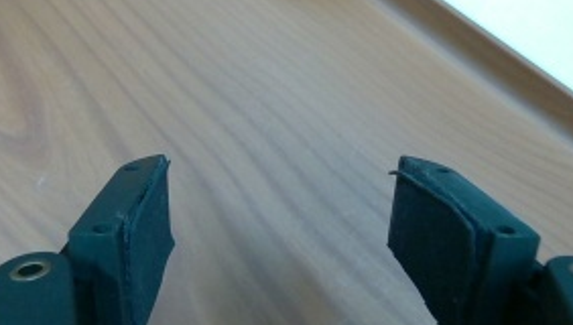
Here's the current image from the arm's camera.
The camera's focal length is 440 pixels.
**Question:** Depth to point (250, 96), please. I need it in inches.
**Answer:** 6.2

**Question:** How far off is point (250, 96) from point (35, 15), in inches?
**Answer:** 3.5

**Question:** Please report the distance between the lens and point (157, 228). I need it in inches.
**Answer:** 3.5

**Question:** From the camera, how far is point (35, 15), in inches?
**Answer:** 6.3

**Question:** Point (527, 106) and point (547, 319): distance, in inches?
**Answer:** 4.7

**Question:** Need to know how much deeper point (533, 114) is than point (547, 319). I need it in inches.
**Answer:** 4.0

**Question:** How far away does point (527, 106) sit from the point where this was shot, in inches?
**Answer:** 6.6

